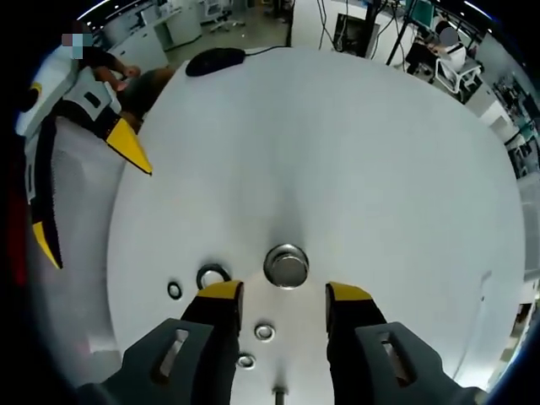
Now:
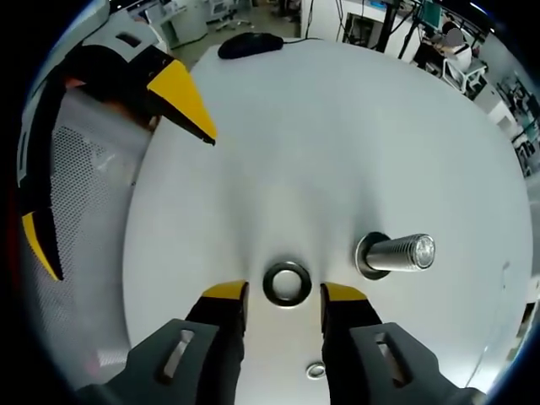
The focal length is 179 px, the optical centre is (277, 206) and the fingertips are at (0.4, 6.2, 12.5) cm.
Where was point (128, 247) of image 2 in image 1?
[114, 247]
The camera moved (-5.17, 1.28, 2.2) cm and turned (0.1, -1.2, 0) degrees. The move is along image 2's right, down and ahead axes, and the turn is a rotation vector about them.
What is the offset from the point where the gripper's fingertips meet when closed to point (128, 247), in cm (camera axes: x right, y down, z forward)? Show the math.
Same point in image 1: (114, 247)
Lens distortion: too large to triangulate
Depth: about 13.5 cm
Right of the camera: about -15.5 cm
Down from the camera: about 4.3 cm
Offset = (right, down, depth) - fingertips = (-15.5, 4.3, 13.5) - (0.4, 6.2, 12.5) = (-15.9, -1.9, 1.0) cm
Between the fingers? no
